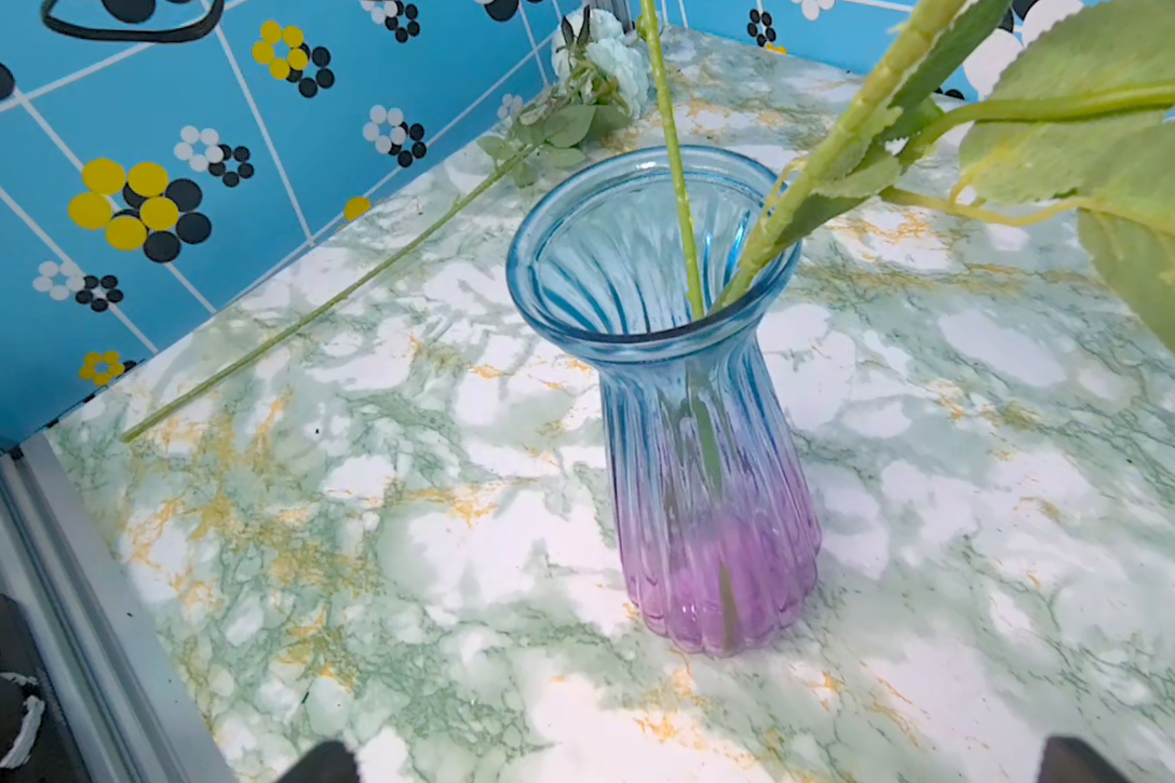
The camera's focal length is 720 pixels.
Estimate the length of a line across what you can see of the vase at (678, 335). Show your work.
Physical span: about 21.6 cm
Opposite edges: (610, 159), (790, 621)
Apparent span = sqrt((790 - 610)^2 + (621 - 159)^2) = 496 px
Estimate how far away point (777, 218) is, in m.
0.192
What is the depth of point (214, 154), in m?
0.650
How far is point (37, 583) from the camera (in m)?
0.461
